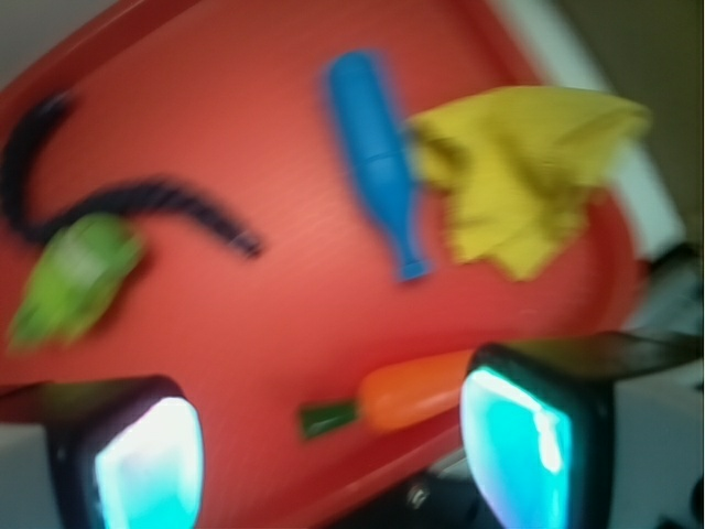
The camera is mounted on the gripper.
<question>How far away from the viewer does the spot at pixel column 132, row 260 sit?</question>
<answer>Roughly 19.7 cm.</answer>
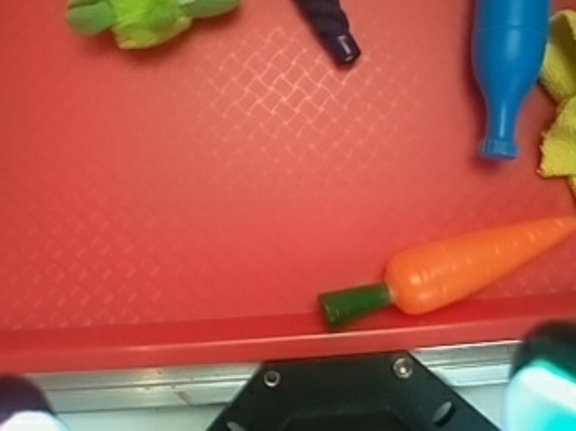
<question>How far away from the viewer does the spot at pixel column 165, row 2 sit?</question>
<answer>Roughly 27.4 cm.</answer>
